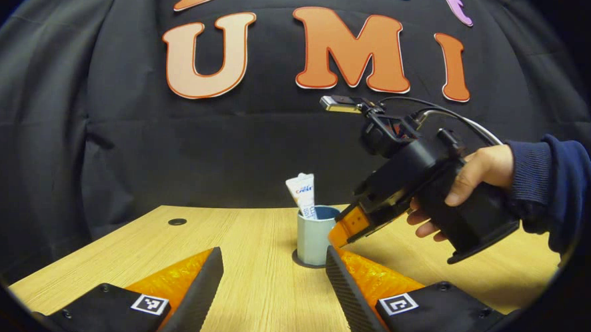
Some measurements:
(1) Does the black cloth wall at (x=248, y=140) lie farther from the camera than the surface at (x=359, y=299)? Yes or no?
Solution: yes
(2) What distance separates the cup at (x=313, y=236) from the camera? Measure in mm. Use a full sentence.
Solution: The cup at (x=313, y=236) has a depth from the camera of 377 mm.
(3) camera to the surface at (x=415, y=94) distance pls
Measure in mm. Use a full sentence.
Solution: The camera sees the surface at (x=415, y=94) at a depth of 613 mm.
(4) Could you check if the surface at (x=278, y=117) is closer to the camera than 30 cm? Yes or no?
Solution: no
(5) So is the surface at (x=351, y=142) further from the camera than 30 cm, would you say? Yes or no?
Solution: yes
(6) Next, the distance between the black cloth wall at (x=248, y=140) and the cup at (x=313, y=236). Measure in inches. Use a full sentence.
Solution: The Euclidean distance from the black cloth wall at (x=248, y=140) to the cup at (x=313, y=236) measures 15.4 in.
